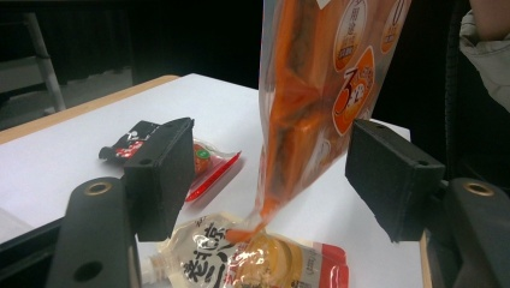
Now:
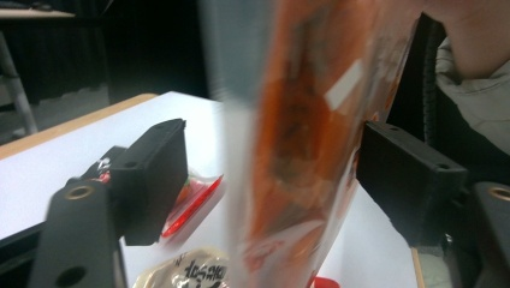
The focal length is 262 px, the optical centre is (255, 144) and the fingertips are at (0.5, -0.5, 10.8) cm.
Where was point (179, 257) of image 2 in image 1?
[200, 219]
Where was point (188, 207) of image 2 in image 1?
[208, 177]
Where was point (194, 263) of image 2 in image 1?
[212, 225]
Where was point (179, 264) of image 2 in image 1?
[200, 225]
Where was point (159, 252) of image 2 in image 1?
[182, 214]
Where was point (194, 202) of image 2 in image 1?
[213, 174]
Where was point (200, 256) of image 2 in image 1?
[218, 219]
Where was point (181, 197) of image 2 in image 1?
[201, 168]
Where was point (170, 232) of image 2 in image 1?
[192, 197]
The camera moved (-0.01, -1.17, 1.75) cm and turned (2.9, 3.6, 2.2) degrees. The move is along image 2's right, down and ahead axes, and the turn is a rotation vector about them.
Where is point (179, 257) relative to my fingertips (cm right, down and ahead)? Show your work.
In image 1: (200, 219)
Lens distortion: small
Corrected for the turn = (200, 219) rotated by (-2.9, -3.6, -2.2) degrees = (185, 237)
Shift in y = 237 - 257 = -20 px
Pixels from centre = 237 - 144 = 93 px
Depth = (focal length * move down - pixels from centre * move ahead) / shift = (262 * (-1.17) - 93 * 1.75) / (-20) = (-306.54 - 162.75) / (-20) = -469.29 / (-20) = 23.5 cm
Right of the camera: about -6.8 cm
Down from the camera: about 10.3 cm
From the fingertips = (right, down, depth) - fingertips = (-6.8, 10.3, 23.5) - (0.5, -0.5, 10.8) = (-7.3, 10.8, 12.7) cm
Between the fingers? no
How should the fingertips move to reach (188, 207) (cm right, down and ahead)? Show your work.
In image 1: (208, 177)
Lens distortion: small
Corrected for the turn = (208, 177) rotated by (-2.9, -3.6, -2.2) degrees = (192, 193)
Shift in y = 193 - 207 = -14 px
Pixels from centre = 193 - 144 = 49 px
Depth = (focal length * move down - pixels from centre * move ahead) / shift = (262 * (-1.17) - 49 * 1.75) / (-14) = (-306.54 - 85.75) / (-14) = -392.29 / (-14) = 28.0 cm
Right of the camera = (x - centre x) * depth / focal length = (188 - 255) * 28.0 / 262 = -7.2 cm
Down from the camera = (y - centre y) * depth / focal length = (207 - 144) * 28.0 / 262 = 6.7 cm
From the fingertips = (right, down, depth) - fingertips = (-7.2, 6.7, 28.0) - (0.5, -0.5, 10.8) = (-7.7, 7.2, 17.2) cm
Between the fingers? no
